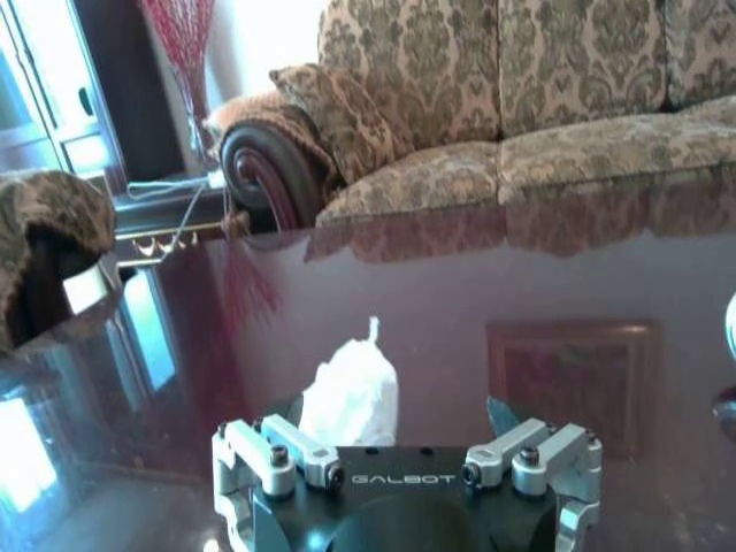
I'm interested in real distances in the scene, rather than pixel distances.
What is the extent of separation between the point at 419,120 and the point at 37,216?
3.950 ft

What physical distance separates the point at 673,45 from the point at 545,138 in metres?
0.512

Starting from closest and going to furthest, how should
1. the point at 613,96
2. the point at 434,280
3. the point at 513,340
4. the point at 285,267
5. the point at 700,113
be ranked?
1. the point at 513,340
2. the point at 434,280
3. the point at 285,267
4. the point at 700,113
5. the point at 613,96

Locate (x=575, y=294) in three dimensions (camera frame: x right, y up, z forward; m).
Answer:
(0.191, -0.009, 0.349)

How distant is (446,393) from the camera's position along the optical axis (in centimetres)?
27.4

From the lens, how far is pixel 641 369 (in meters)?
0.257

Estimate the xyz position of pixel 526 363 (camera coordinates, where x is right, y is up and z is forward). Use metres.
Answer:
(0.117, -0.047, 0.283)

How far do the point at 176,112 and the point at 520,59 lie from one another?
198.6cm

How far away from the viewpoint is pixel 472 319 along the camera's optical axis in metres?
0.350

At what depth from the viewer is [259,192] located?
47.26 inches

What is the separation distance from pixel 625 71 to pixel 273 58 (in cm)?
159.8

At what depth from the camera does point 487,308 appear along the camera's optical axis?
35.8 cm

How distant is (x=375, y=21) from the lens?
1503 millimetres

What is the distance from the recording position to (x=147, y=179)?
212.6cm

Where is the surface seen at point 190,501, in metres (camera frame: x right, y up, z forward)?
(-0.115, -0.104, 0.235)

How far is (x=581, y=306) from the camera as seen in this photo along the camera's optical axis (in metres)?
0.333

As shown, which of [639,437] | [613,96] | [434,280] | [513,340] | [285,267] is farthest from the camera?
[613,96]

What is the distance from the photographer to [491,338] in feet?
1.047

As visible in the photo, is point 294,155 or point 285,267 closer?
point 285,267

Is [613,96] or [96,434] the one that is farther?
[613,96]

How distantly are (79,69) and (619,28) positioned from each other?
7.784 ft

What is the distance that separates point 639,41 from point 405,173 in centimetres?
87.8

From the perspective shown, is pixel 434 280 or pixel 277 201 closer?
pixel 434 280
